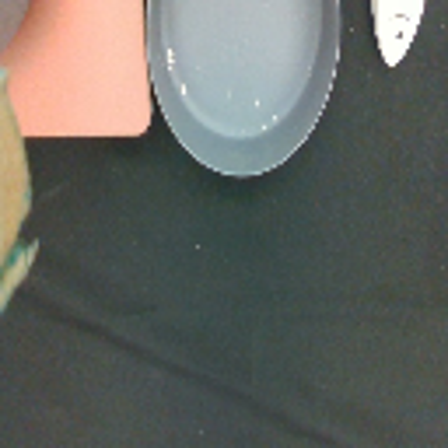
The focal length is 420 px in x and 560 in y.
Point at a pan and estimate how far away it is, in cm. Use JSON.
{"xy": [243, 78], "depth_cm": 30.2}
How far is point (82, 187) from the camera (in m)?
0.328
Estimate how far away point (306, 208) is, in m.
0.330
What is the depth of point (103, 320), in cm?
36.2
